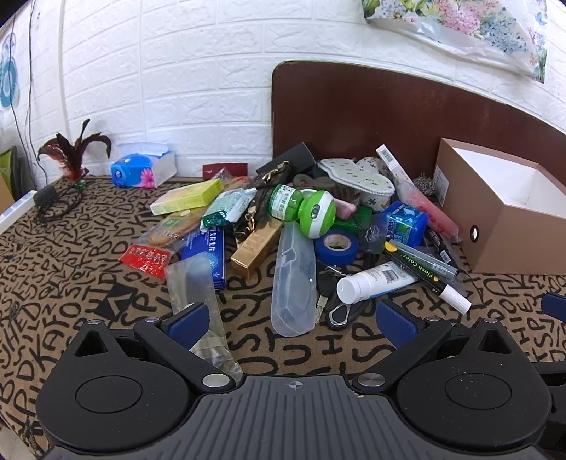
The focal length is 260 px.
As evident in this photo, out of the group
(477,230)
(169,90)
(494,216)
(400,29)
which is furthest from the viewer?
(169,90)

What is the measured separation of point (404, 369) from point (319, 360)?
0.182 metres

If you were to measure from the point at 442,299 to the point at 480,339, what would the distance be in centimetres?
24.7

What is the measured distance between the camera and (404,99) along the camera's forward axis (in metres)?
0.432

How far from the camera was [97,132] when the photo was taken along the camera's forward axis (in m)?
0.541

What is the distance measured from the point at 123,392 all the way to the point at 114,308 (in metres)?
0.278

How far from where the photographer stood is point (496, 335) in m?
0.071

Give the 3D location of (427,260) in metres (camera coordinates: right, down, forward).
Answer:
(0.165, 0.025, 0.296)

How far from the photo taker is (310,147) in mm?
497

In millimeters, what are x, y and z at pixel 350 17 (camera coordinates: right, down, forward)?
(110, -430, 367)

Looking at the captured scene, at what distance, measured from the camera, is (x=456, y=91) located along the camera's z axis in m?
0.396

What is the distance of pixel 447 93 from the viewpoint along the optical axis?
403 mm

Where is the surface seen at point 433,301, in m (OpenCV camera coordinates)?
(0.169, 0.074, 0.281)

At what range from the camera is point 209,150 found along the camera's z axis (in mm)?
564

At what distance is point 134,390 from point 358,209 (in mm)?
391

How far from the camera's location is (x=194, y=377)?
0.201ft

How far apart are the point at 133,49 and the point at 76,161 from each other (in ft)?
1.075

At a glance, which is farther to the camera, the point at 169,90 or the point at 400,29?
the point at 169,90

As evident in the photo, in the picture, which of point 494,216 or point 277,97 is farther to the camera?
point 277,97

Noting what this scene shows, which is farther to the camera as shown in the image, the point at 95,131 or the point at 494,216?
the point at 95,131

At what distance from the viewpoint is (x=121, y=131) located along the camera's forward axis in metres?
0.540

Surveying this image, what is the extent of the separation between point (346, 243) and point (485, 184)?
0.727ft

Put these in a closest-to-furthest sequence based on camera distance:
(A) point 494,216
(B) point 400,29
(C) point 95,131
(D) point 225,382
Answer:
(D) point 225,382, (A) point 494,216, (B) point 400,29, (C) point 95,131
